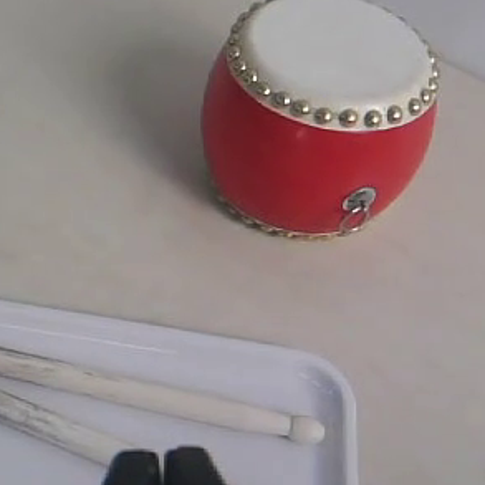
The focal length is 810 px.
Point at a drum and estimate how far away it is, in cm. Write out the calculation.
Location: (321, 91)
Edge pixels: (206, 94), (428, 139)
Span in the image = sqrt((428 - 206)**2 + (139 - 94)**2) = 227 px
Physical span ~ 12.9 cm
Distance = focal length * physical span / span in the image = 810 * 12.9 / 227 = 46.0 cm
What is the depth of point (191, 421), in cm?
42.6
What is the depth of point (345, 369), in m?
0.452
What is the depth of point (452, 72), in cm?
63.1
